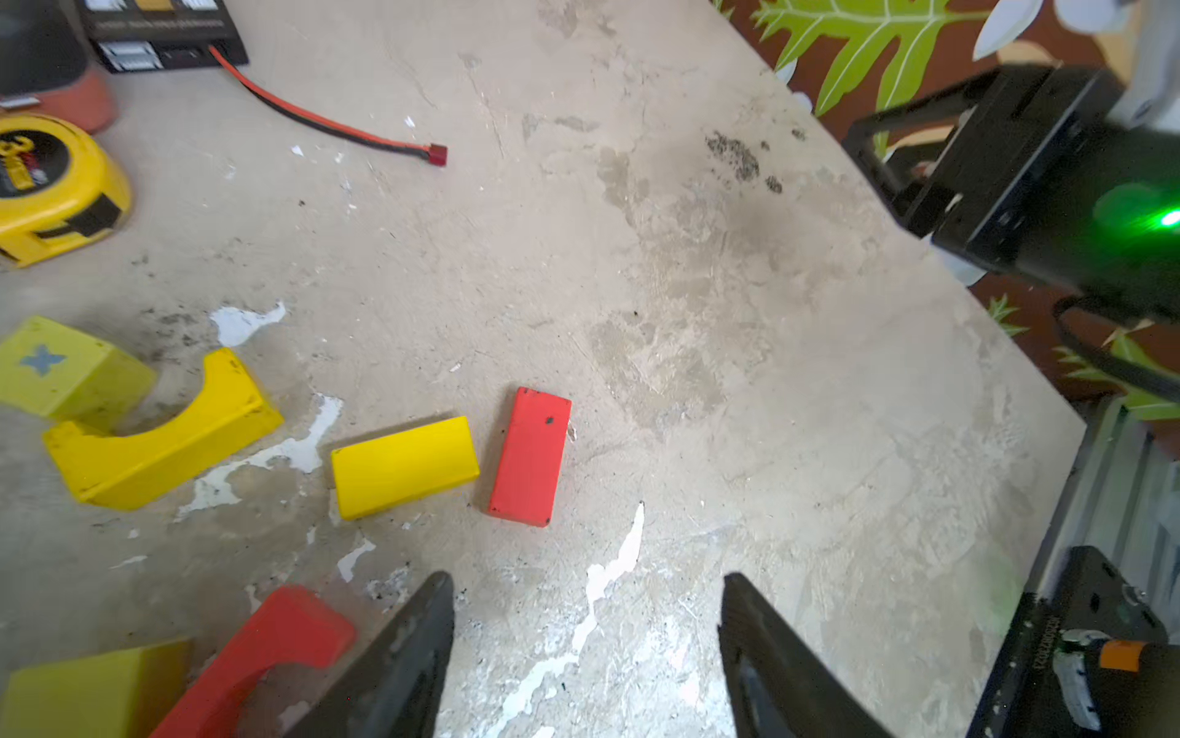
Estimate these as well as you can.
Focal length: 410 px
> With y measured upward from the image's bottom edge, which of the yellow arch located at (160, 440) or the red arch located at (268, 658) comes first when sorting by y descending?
the yellow arch
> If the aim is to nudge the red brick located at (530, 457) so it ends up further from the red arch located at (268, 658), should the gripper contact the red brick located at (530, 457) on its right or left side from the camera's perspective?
left
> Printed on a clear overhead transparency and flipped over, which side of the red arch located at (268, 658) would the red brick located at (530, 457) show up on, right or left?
left
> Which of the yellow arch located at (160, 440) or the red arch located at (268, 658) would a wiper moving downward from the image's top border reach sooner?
the yellow arch
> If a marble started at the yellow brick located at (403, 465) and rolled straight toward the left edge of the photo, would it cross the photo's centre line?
no
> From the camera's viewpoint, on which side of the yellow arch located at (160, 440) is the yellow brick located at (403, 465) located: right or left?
right
